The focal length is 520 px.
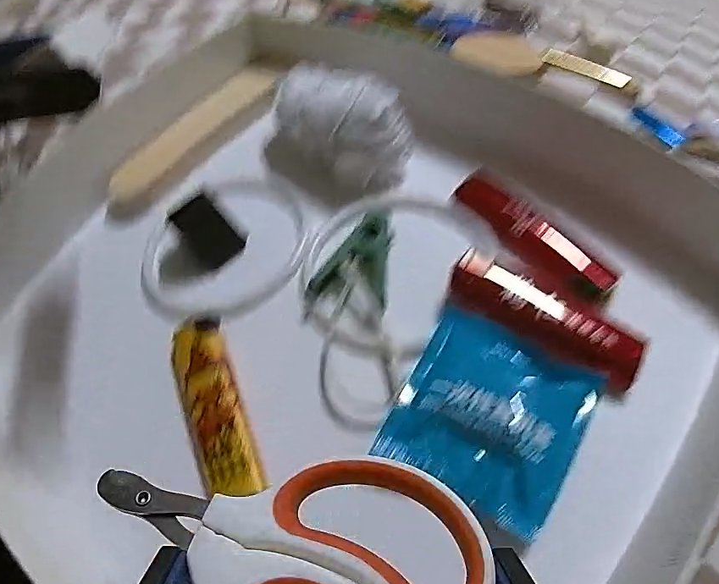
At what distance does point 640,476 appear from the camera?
161 millimetres

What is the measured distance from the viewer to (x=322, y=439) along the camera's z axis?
17.8cm

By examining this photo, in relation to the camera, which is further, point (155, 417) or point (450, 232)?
point (450, 232)

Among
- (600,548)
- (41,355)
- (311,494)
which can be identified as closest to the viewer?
(311,494)

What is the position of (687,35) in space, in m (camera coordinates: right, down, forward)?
(0.351, -0.309, 0.445)

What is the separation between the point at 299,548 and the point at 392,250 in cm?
14.3

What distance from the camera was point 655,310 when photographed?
0.649 feet

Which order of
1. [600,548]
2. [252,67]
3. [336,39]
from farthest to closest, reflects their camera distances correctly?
[252,67] → [336,39] → [600,548]

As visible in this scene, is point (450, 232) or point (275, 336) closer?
point (275, 336)

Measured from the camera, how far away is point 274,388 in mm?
190

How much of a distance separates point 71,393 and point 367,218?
0.149 m

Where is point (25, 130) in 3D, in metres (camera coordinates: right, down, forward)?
(-0.243, -0.138, 0.325)

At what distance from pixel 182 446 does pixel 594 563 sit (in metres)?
0.156

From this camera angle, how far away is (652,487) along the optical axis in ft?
0.519

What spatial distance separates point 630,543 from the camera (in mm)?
144

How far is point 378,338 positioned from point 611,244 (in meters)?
0.116

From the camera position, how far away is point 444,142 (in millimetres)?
259

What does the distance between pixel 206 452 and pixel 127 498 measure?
2.65 inches

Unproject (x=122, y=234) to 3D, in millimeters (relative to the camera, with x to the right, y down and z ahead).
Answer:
(-122, -35, 254)

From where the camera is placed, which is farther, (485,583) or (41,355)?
(41,355)

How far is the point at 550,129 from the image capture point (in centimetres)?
22.3

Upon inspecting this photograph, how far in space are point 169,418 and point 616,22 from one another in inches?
21.27

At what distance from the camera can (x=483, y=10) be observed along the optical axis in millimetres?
406
